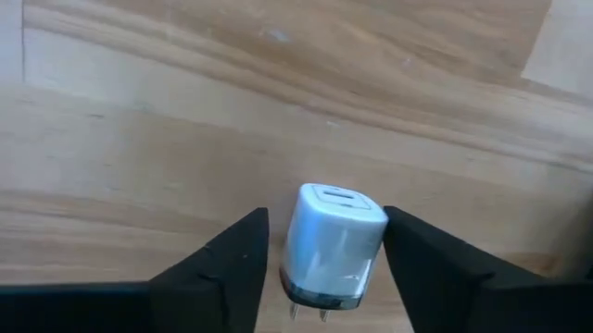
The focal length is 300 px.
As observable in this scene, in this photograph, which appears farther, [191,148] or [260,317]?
[260,317]

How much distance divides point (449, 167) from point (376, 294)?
70 millimetres

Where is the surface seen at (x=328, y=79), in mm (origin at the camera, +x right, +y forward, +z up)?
(10, 112, 32)

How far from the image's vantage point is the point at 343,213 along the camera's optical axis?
0.284 ft

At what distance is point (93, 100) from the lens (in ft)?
0.329

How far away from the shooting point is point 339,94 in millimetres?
114

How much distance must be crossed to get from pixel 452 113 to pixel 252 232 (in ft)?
0.316

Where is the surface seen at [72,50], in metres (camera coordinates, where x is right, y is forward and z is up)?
(-0.074, 0.095, 0.037)

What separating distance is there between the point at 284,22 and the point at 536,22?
10.2 centimetres

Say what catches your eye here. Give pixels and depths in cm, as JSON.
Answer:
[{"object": "small white plug charger", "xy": [331, 242], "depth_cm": 8.7}]

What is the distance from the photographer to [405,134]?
12.4 centimetres

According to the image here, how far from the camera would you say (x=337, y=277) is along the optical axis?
0.089 metres

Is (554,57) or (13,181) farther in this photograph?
(554,57)

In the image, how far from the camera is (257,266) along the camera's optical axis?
0.086 metres

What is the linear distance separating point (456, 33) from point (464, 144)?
0.046 m

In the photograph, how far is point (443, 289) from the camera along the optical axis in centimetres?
6.9

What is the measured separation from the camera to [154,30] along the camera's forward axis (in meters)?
0.097
